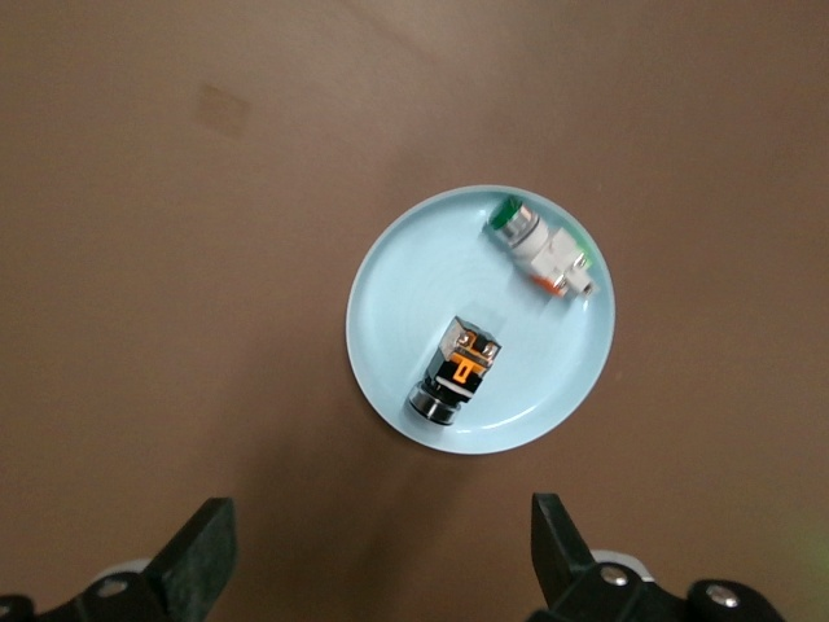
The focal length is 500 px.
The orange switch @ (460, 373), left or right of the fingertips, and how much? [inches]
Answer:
right by 1.4
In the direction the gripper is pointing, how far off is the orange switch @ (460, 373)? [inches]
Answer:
6.3
